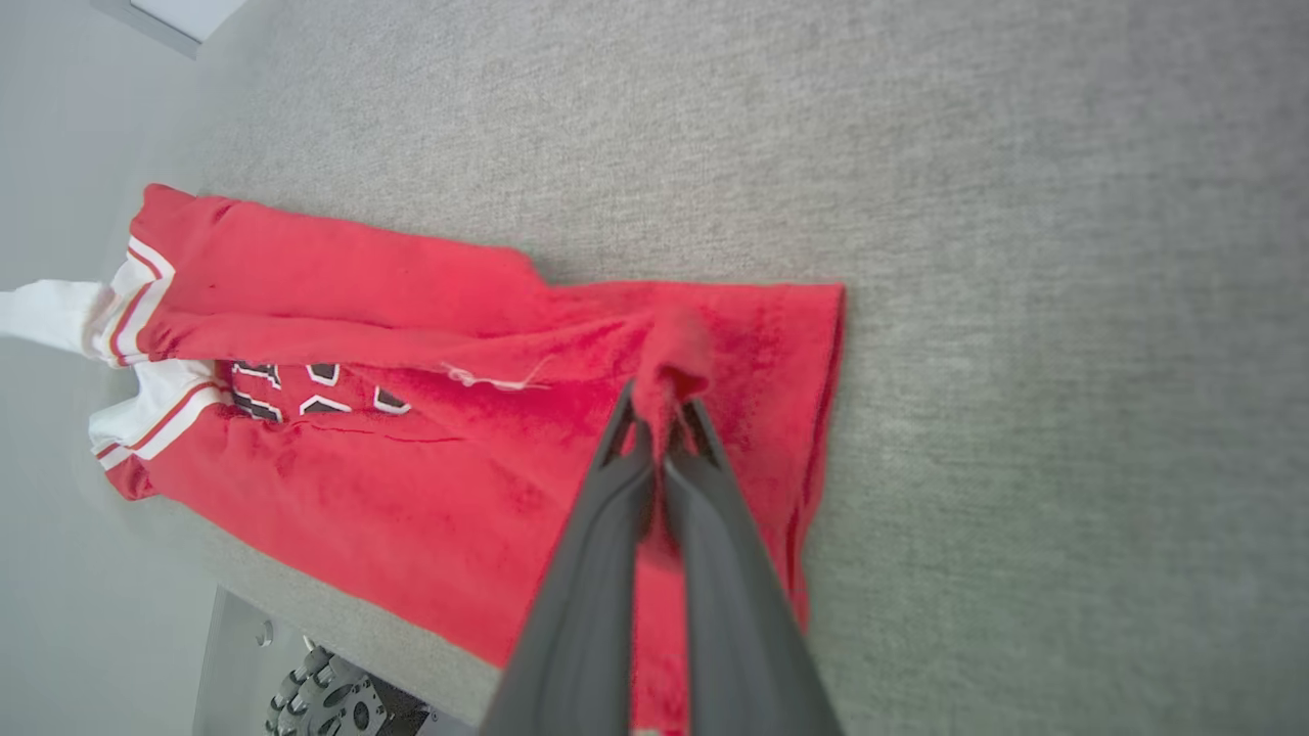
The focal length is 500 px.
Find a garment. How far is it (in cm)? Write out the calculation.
Pixel: (408, 441)
Endpoints: (383, 609), (438, 238)
Size in pixels = sqrt((438 - 383)**2 + (609 - 238)**2) = 375 px
True size ~ 13.6 cm
Distance from the camera = focal length * true size / size in pixels = 500 * 13.6 / 375 = 18.1 cm
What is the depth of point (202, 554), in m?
0.288
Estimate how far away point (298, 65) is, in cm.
29.0
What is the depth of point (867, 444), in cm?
11.4
